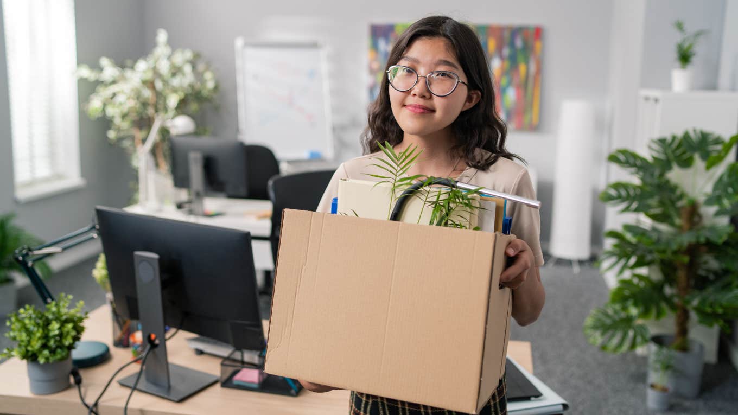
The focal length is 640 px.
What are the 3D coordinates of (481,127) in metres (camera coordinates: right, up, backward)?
(0.21, 0.15, -1.21)

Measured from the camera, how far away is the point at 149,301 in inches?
60.4

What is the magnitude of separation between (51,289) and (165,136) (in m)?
1.52

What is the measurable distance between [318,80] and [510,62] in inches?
65.0

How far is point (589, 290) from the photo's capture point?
15.0ft

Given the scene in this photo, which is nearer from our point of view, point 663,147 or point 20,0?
point 663,147

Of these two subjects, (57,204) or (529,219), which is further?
(57,204)

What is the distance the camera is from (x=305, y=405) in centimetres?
151

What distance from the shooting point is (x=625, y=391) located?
303cm

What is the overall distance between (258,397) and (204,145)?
7.21ft

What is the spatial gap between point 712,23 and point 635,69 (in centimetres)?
53

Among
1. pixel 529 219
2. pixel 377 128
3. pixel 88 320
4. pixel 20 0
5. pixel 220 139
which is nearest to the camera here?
pixel 529 219

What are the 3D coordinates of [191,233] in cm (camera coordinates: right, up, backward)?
(-41, -6, -148)

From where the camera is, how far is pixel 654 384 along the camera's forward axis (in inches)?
113

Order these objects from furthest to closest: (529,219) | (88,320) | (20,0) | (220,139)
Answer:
(20,0) > (220,139) > (88,320) > (529,219)

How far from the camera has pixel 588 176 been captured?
5070 mm

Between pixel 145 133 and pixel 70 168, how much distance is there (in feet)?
2.12

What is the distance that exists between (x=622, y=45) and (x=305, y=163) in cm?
282

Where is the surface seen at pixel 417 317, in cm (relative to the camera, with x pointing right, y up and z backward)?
(7, -15, -87)

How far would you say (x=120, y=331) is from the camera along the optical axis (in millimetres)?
1826

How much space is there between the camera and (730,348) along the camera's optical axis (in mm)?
3350

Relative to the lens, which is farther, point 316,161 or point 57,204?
point 316,161

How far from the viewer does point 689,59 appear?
3744mm
